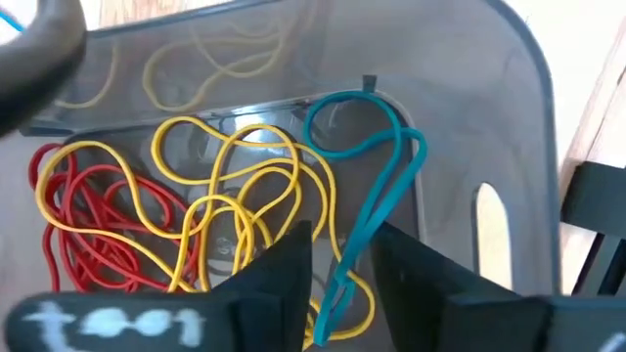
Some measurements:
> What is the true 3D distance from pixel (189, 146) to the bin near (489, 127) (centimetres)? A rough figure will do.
It comes to 13 centimetres.
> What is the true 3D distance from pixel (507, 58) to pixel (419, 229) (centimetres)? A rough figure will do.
It comes to 8 centimetres.
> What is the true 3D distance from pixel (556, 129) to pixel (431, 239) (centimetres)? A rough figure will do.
It comes to 6 centimetres.
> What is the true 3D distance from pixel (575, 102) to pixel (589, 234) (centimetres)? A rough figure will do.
It comes to 5 centimetres.
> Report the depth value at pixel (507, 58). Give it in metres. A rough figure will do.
Somewhere near 0.12 metres.
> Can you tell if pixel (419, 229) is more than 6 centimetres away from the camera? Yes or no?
Yes
